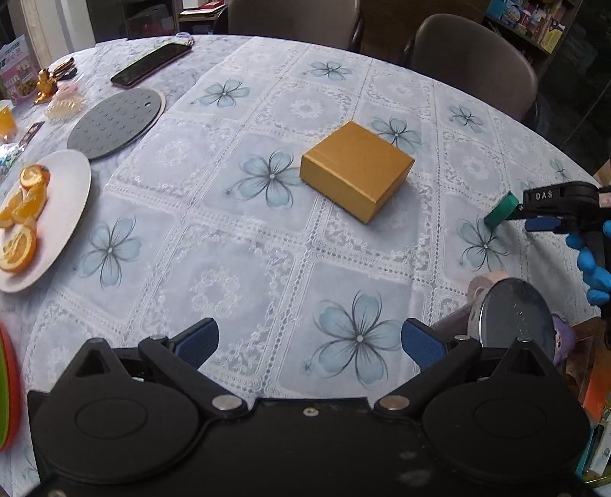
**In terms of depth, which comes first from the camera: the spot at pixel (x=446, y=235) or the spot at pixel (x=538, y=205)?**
The spot at pixel (x=538, y=205).

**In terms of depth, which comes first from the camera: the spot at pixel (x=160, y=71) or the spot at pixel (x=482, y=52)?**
The spot at pixel (x=160, y=71).

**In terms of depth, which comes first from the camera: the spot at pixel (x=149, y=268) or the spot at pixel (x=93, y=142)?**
The spot at pixel (x=149, y=268).

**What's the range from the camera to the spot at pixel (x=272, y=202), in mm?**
279 mm.

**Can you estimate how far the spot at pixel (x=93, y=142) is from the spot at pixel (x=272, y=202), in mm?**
283 mm.

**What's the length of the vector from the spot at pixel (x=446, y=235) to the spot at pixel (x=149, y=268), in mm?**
301 mm.

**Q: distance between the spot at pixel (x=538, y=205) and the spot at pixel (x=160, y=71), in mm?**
589 mm.

